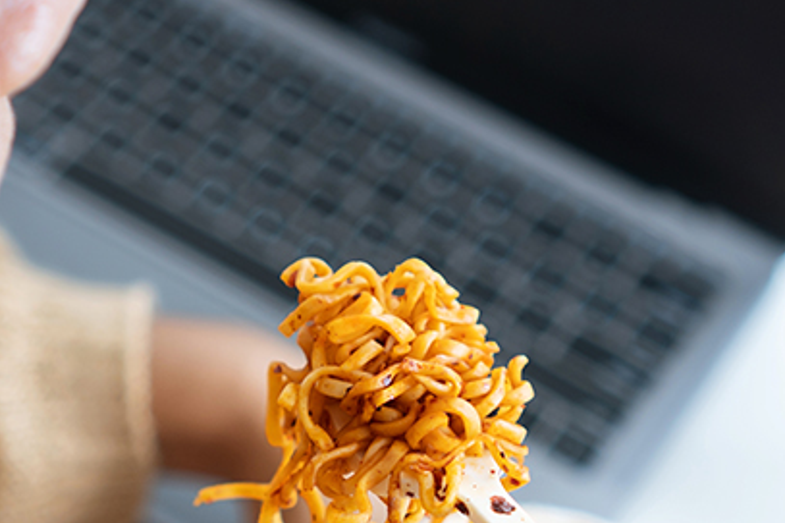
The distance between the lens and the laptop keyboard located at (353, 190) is 558 millimetres.
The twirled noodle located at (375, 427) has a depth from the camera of 324 millimetres.
